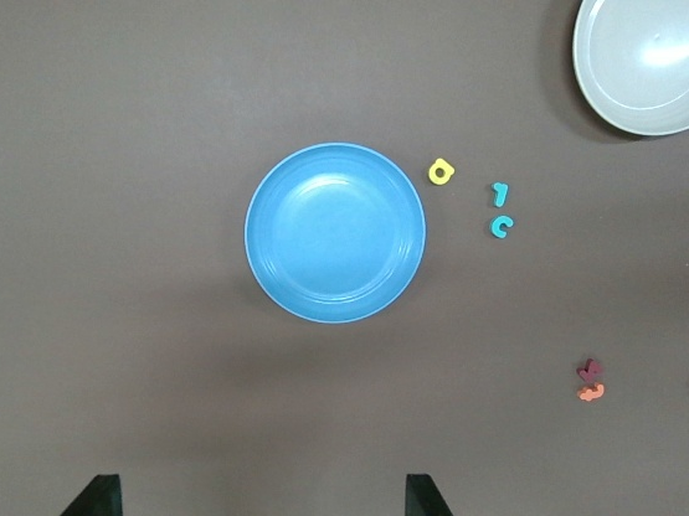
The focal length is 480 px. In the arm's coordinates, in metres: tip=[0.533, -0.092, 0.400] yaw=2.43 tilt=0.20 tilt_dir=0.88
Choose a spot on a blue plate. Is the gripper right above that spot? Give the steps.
Blue plate: pixel (334, 233)
Going straight down, the gripper lands at: (284, 257)
Offset right in the picture ~ 0.057 m
Offset up in the picture ~ 0.026 m
Picture right, in the arm's axes = (cos(yaw), sin(yaw)) = (cos(2.43), sin(2.43)) = (-0.757, 0.653)
Picture up, in the arm's axes = (-sin(yaw), cos(yaw)) = (-0.653, -0.757)
Move = offset right * picture right + offset up * picture up = 0.057 * (-0.757, 0.653) + 0.026 * (-0.653, -0.757) = (-0.060, 0.018) m
Target = tip + move = (0.533, -0.092) + (-0.060, 0.018) = (0.473, -0.074) m
Length of the move = sqrt((-0.060)**2 + 0.018**2) = 0.063 m
Lined up (within 0.02 m)? 0.063 >= 0.02, so no
